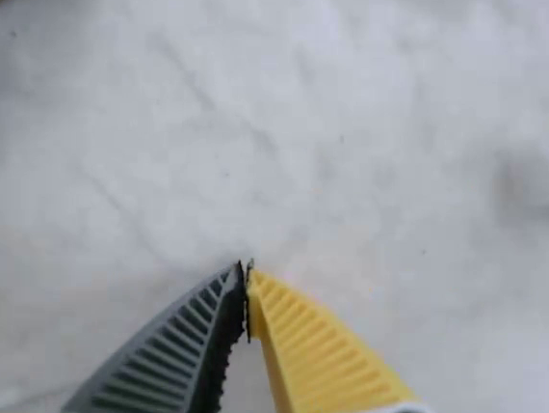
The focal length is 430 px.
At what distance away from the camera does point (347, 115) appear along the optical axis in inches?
5.12

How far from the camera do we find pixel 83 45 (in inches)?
4.75

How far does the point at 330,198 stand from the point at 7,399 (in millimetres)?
112

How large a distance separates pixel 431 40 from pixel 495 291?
0.264 ft

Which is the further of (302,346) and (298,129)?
(298,129)

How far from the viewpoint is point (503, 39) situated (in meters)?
0.132

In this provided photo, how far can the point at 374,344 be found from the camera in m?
0.136

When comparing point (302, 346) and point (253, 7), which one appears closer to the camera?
point (302, 346)

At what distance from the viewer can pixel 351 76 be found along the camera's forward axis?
0.129m

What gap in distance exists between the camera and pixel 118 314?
12.8 centimetres

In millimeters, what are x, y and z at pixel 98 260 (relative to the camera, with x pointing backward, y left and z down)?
(-126, 51, 15)

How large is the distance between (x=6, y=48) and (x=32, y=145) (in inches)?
1.04

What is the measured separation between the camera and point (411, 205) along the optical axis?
0.134m

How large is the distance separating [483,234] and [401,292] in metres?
0.032

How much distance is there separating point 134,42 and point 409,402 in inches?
4.40

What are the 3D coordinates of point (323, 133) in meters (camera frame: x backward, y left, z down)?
(-0.130, -0.015, -0.022)

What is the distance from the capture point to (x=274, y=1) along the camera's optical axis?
0.126 metres

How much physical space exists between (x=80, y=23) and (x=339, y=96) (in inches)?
2.95

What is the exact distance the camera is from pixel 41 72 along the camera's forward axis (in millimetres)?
120

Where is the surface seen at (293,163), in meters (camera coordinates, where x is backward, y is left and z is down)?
(-0.130, -0.006, -0.013)

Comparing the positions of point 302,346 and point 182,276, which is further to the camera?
point 182,276
